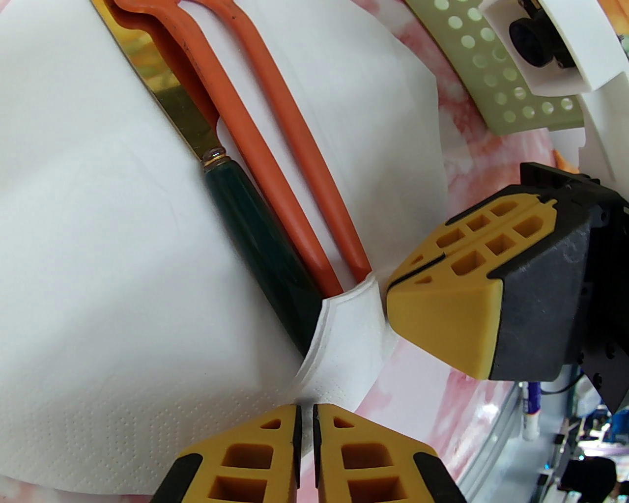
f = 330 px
Which sideways nudge to the dark green handle at x=278, y=269 is the risky one with the knife at x=164, y=69 nearby, left or right from the camera's view?
Answer:
left
Which should a helper touch first if told to work through the objects from left to right in this photo, the dark green handle at x=278, y=269 or the knife at x=164, y=69?
Answer:
the knife
